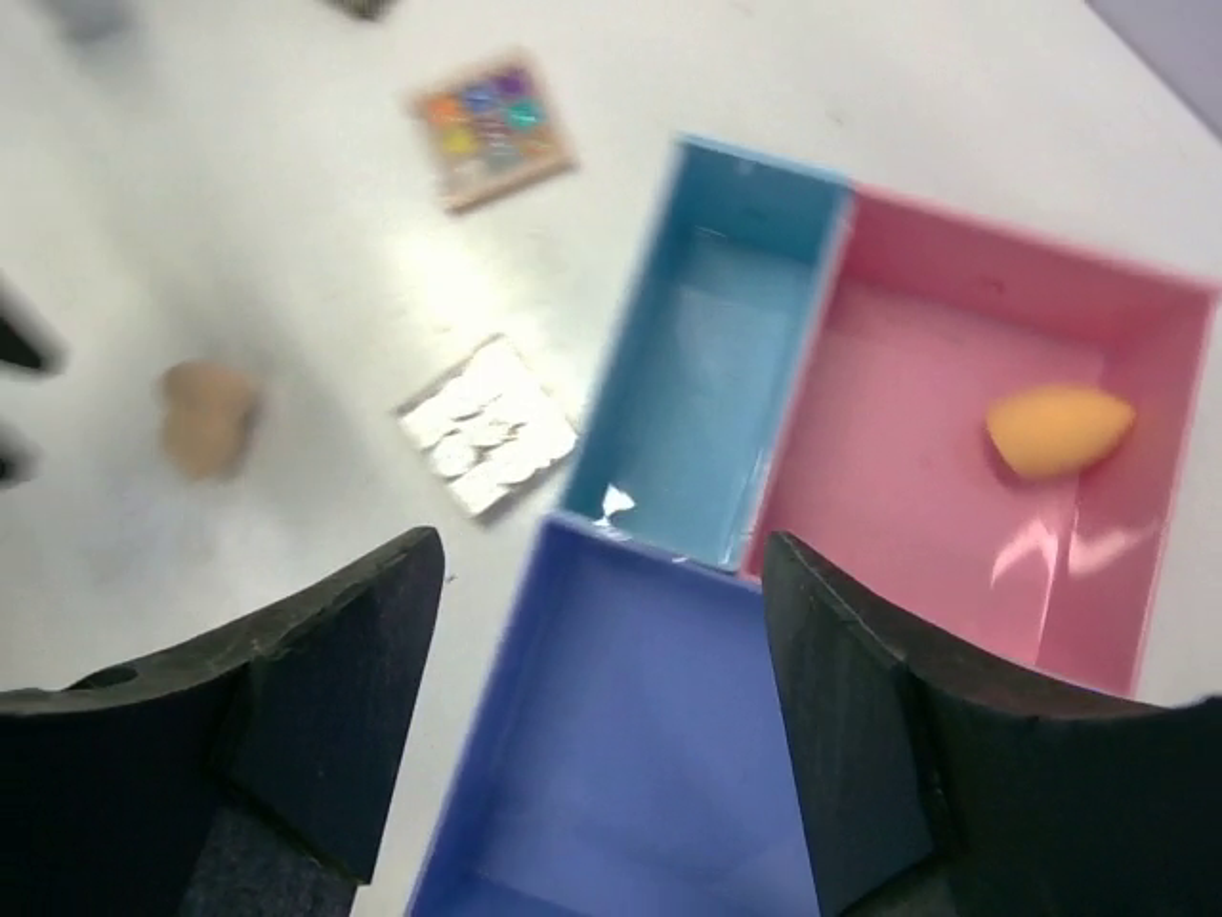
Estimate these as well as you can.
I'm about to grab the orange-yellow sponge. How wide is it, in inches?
Approx. 1.5 in.
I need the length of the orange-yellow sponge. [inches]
Approx. 2.4 in.
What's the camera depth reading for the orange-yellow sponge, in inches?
Approx. 12.2 in.
